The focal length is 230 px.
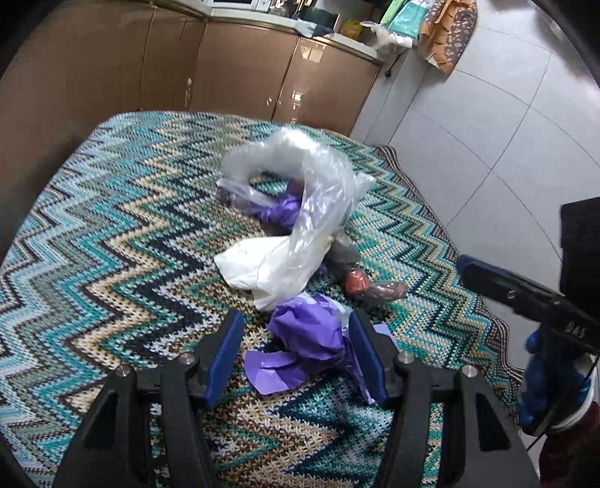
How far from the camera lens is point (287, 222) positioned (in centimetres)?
19.4

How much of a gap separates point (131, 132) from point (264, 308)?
0.328m

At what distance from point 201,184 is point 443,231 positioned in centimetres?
36.4

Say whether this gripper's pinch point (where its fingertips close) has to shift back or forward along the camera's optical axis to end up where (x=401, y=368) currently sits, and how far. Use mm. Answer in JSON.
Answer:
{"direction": "back", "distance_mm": 61}

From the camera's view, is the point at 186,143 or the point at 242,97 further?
the point at 242,97

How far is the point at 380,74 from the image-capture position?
873mm

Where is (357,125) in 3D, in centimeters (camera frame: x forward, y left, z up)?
(112.5, -33.9, 71.5)

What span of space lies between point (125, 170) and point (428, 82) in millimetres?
1215

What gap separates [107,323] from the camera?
0.108 meters

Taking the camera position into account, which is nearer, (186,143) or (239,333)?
(239,333)

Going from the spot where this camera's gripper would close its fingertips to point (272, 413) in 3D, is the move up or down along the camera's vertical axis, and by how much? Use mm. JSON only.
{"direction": "down", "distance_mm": 61}

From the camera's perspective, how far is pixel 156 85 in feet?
1.536

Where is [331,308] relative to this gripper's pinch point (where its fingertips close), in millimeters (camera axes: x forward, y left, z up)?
(7, -21, 1)

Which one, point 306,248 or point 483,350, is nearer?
point 306,248

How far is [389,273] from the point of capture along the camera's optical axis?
223 mm

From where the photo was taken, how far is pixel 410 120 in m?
0.903

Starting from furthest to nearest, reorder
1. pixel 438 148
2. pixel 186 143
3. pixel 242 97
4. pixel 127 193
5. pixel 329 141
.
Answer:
pixel 242 97
pixel 438 148
pixel 329 141
pixel 186 143
pixel 127 193

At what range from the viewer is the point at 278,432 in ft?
0.348

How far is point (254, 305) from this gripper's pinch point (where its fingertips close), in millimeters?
38

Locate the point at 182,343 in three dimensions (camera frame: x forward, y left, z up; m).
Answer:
(0.123, 0.072, -0.057)

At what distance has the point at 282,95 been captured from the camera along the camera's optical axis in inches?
38.21

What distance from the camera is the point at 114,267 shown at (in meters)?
0.134

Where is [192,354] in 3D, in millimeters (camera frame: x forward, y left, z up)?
(75, 39, -39)

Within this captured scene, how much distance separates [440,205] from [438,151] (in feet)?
0.764

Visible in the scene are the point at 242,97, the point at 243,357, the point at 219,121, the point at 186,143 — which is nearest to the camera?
the point at 243,357

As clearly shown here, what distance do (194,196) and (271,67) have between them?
3.453 ft

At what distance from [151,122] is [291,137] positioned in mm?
280
